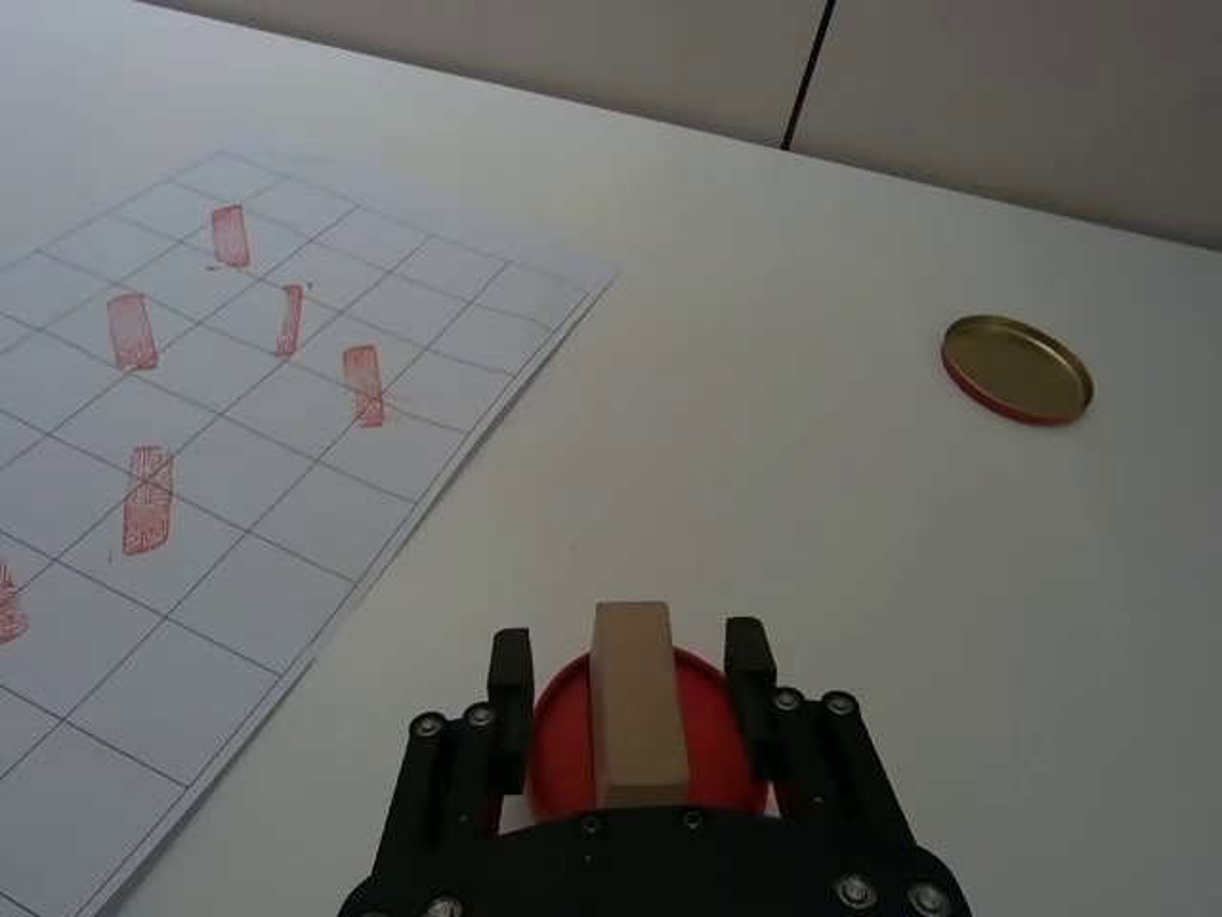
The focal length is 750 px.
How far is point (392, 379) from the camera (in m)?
0.296
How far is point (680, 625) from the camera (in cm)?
25.8
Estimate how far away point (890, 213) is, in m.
0.428
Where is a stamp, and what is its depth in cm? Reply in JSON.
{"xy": [634, 705], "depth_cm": 15.6}
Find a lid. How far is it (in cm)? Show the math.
Position in the image: (1016, 369)
Endpoints: (944, 334), (1087, 406)
Apparent size = sqrt((1087 - 944)^2 + (406 - 334)^2) = 160 px
True size ≈ 7.3 cm
Depth = focal length * true size / apparent size = 750 * 7.3 / 160 = 34.2 cm
